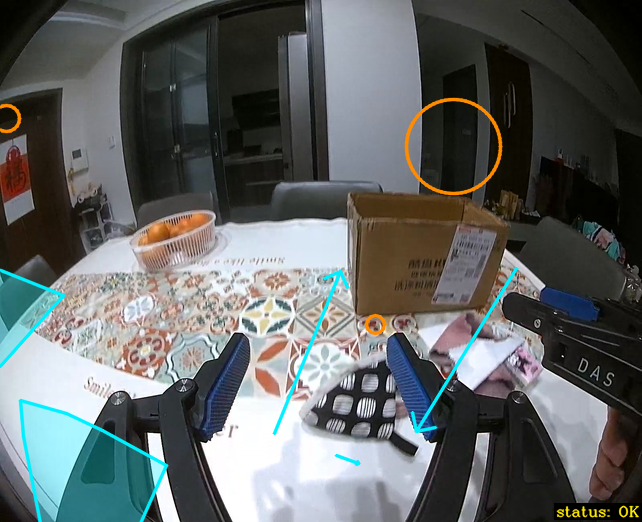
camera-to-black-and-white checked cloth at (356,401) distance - 7.8 inches
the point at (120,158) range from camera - 51.5 inches
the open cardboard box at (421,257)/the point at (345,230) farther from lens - the point at (345,230)
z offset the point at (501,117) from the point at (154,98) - 16.4 inches
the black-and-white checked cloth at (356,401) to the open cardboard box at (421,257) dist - 7.7 inches
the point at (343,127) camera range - 50.0 inches
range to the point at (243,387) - 10.2 inches
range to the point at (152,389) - 9.5 inches
